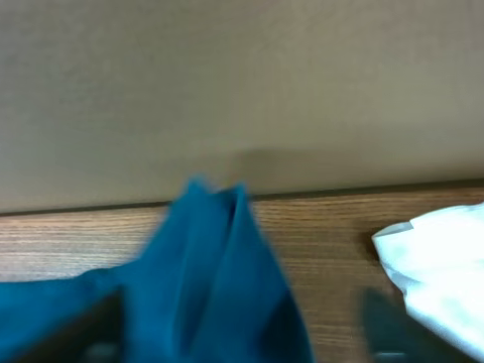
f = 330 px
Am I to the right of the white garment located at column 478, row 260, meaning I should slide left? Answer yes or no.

No

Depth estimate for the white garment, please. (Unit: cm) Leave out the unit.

20.1

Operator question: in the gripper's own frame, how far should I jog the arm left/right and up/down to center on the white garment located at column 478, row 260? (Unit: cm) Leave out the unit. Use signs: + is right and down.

(14.1, 5.7)

